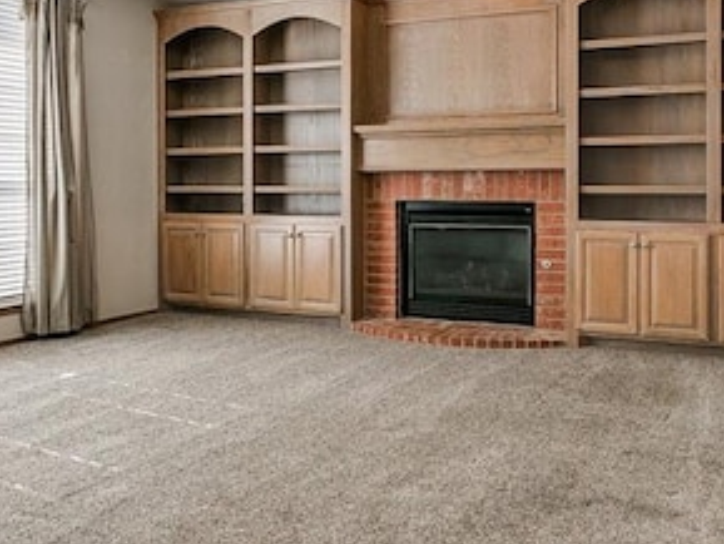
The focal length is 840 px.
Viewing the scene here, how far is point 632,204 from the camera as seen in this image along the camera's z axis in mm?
5609

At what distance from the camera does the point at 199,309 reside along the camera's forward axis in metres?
6.99

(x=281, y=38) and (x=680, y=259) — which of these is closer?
(x=680, y=259)

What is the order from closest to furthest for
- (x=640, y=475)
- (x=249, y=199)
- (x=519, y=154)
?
1. (x=640, y=475)
2. (x=519, y=154)
3. (x=249, y=199)

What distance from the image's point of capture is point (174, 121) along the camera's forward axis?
279 inches

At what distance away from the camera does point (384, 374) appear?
4830 mm

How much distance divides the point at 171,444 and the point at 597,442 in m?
1.76

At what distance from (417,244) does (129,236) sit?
230 centimetres

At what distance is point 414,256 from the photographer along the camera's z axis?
6317 mm

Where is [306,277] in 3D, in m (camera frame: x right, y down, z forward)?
(-0.41, 0.02, 6.43)

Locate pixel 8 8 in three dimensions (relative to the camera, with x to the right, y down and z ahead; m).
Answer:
(-2.38, -1.78, 5.53)

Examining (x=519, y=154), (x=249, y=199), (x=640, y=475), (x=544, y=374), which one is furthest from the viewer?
(x=249, y=199)

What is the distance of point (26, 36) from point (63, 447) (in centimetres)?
324

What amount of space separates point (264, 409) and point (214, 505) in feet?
3.84

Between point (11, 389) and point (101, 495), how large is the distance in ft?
5.74

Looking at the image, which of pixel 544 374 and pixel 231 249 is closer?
pixel 544 374

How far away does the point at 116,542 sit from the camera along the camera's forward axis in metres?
2.69

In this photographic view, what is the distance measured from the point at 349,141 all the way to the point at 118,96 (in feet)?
6.23

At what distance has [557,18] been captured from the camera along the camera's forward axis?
5568 millimetres

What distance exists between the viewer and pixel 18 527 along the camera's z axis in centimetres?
283

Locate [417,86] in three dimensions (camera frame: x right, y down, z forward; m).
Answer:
(0.42, -1.40, 6.17)

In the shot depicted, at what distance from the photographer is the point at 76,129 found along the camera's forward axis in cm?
595

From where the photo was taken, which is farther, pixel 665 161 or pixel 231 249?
pixel 231 249
